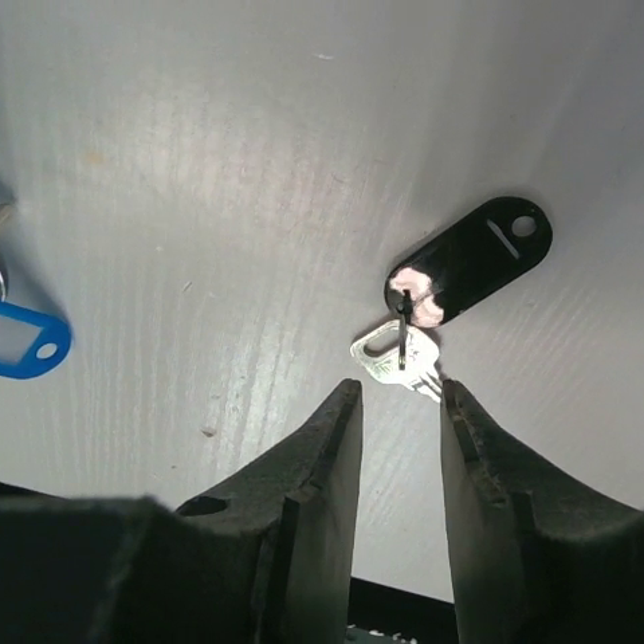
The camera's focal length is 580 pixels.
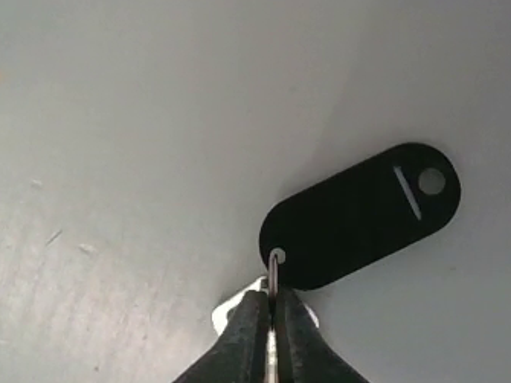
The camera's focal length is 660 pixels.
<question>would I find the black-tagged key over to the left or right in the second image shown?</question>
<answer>Right</answer>
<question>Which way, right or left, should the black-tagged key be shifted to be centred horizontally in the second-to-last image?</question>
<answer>Left</answer>
